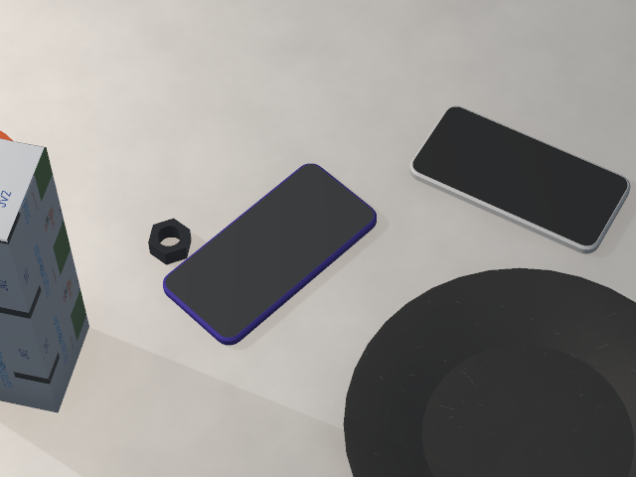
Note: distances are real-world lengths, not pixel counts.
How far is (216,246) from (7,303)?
201mm

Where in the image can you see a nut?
(170, 232)

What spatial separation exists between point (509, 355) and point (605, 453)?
0.296 ft

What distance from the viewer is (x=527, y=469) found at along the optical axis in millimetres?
1076

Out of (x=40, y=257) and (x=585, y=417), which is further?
(x=585, y=417)

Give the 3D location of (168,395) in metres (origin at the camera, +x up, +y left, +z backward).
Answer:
(-0.100, 0.096, -1.113)

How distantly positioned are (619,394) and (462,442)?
0.107m

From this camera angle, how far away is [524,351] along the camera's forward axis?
112.3 centimetres

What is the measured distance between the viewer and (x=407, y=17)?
50.69 inches

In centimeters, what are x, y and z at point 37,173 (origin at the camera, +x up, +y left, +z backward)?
(3.6, 15.7, -97.1)

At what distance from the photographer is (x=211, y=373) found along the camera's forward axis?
1.122 metres

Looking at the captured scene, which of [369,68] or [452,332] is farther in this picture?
[369,68]

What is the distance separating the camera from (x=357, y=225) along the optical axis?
3.853 feet

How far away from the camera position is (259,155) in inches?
47.98

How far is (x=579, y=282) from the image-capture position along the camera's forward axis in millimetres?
1134

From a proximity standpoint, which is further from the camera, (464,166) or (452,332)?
(464,166)

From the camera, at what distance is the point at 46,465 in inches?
42.77

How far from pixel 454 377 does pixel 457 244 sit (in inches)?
4.12
